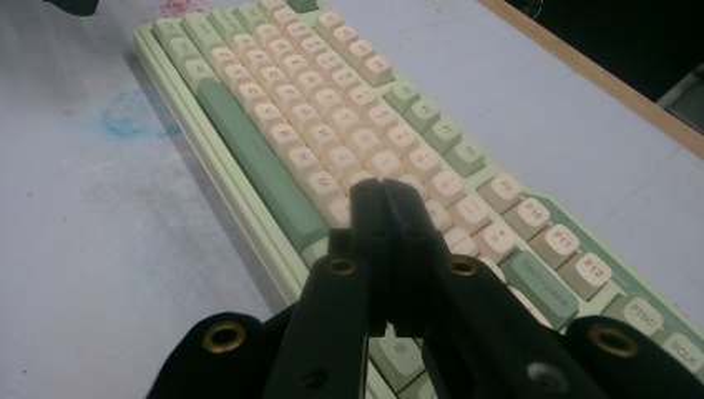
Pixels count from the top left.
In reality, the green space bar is 1.7 centimeters wide.
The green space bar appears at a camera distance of 16.7 centimeters.
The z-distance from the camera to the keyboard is 20.4 centimeters.
